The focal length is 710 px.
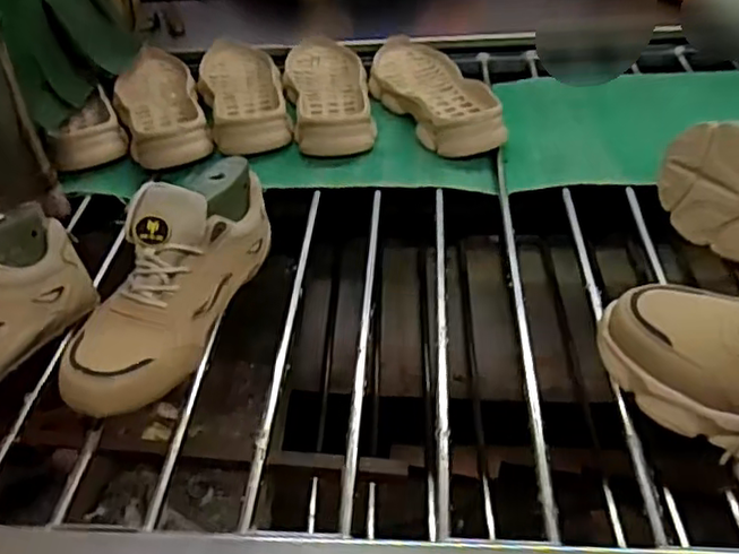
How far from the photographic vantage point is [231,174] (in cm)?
64.9

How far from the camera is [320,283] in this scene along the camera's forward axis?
1.177 meters

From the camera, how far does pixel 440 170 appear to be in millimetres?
841

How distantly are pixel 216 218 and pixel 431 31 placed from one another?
0.803m

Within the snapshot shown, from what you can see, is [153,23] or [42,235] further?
[153,23]

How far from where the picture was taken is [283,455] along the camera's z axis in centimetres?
83.4

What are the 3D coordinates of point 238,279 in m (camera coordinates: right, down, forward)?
(-0.123, 0.003, 0.660)

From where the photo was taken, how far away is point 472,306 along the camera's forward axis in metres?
1.130

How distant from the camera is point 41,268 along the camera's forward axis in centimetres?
62.3

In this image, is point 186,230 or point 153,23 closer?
point 186,230

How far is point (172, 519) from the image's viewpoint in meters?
0.760

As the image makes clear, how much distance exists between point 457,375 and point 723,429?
53.0 cm

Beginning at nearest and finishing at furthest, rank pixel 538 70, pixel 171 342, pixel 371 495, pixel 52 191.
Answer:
pixel 171 342 → pixel 52 191 → pixel 371 495 → pixel 538 70

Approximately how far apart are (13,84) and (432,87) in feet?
1.692

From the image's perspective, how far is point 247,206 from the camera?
67.2 cm

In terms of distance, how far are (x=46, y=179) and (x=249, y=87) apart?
14.08 inches

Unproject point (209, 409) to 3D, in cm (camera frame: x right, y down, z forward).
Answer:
(-20.0, 16.6, 88.0)

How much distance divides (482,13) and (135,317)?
92.8cm

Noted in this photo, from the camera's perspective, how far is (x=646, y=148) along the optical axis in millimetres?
812

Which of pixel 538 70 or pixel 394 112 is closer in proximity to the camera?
pixel 394 112

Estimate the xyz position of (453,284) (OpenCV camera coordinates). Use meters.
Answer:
(0.136, 0.012, 1.167)

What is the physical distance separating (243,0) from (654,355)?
1034 millimetres

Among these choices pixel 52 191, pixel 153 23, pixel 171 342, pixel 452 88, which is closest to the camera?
pixel 171 342
